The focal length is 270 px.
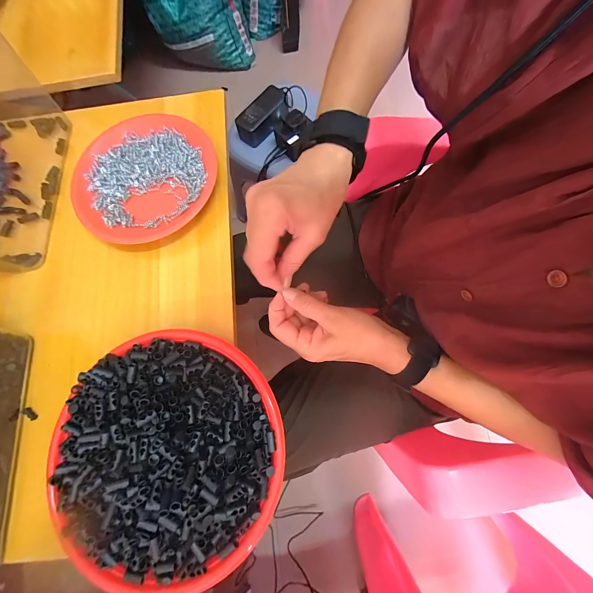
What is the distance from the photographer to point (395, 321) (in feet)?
1.00

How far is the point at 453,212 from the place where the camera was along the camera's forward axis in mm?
259

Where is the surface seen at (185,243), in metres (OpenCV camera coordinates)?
(-0.147, -0.071, 0.352)

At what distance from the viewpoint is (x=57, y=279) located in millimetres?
379

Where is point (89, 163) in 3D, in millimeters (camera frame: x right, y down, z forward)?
(-284, -183, 365)

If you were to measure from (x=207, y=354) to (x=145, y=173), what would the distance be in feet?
0.89

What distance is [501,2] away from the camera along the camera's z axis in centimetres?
20.6

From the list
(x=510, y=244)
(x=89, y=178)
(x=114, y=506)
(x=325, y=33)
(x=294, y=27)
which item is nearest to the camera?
(x=510, y=244)

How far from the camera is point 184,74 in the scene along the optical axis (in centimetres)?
110.8

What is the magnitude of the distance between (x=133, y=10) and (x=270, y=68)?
599 millimetres

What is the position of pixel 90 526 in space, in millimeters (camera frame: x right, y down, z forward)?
(-183, 204, 236)

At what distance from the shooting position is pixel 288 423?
36.6cm

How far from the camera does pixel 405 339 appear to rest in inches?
10.54

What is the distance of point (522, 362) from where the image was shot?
20.3 centimetres

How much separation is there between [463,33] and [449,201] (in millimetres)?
133

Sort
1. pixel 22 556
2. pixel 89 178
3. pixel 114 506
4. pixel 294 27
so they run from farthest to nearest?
1. pixel 294 27
2. pixel 89 178
3. pixel 22 556
4. pixel 114 506

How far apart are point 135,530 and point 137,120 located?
48.7 centimetres

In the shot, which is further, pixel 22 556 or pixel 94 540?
pixel 22 556

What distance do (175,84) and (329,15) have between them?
2.726 ft

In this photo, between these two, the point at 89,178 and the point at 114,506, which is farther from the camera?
the point at 89,178

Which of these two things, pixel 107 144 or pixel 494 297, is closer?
pixel 494 297

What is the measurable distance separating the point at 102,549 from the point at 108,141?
1.550ft

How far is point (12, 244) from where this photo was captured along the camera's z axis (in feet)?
1.21
